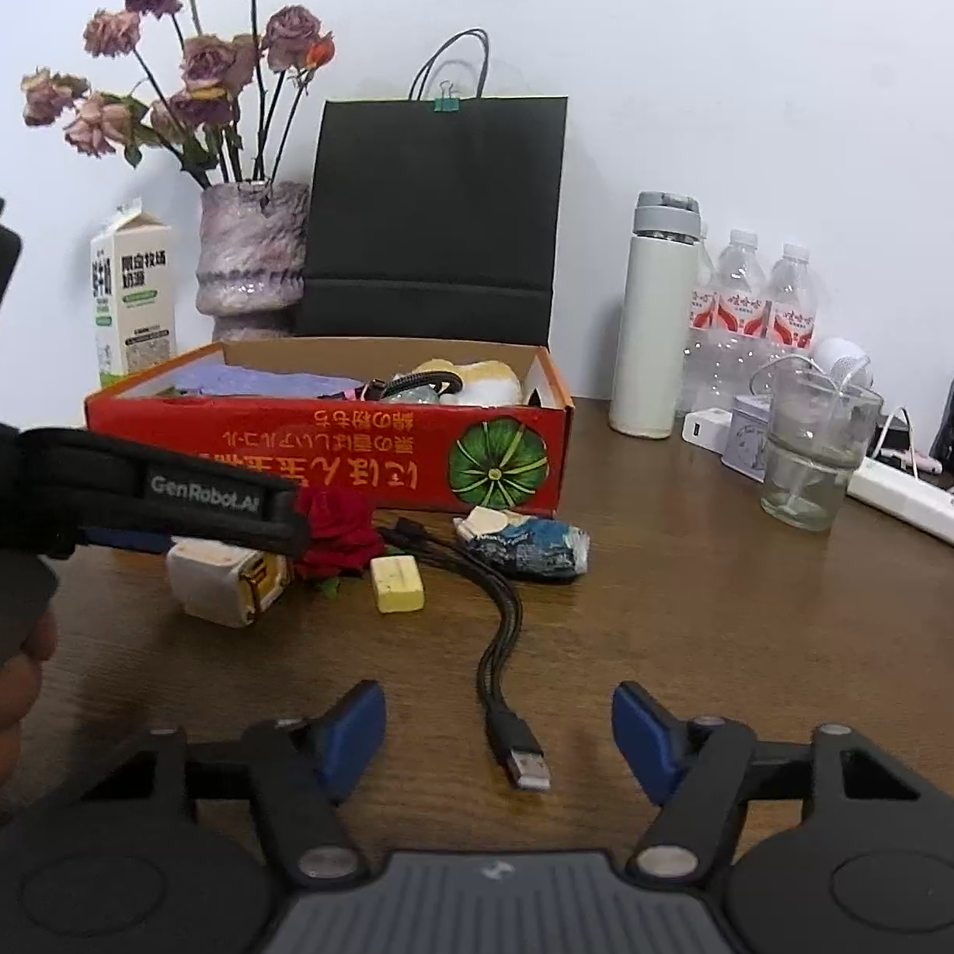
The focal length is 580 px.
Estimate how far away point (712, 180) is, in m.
0.519
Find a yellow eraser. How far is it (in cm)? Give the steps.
Location: (397, 583)
Edge pixels: (372, 588), (421, 580)
Apparent size = sqrt((421 - 372)^2 + (588 - 580)^2) = 50 px
Real size: about 2.3 cm
Distance from the camera = focal length * real size / apparent size = 580 * 2.3 / 50 = 26.7 cm
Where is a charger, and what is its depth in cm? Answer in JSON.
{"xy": [222, 579], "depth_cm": 22.5}
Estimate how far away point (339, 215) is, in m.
0.481
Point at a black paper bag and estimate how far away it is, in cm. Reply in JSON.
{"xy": [436, 216], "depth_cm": 47.9}
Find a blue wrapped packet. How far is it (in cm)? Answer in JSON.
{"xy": [529, 544], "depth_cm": 28.2}
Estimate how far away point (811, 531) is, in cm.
38.1
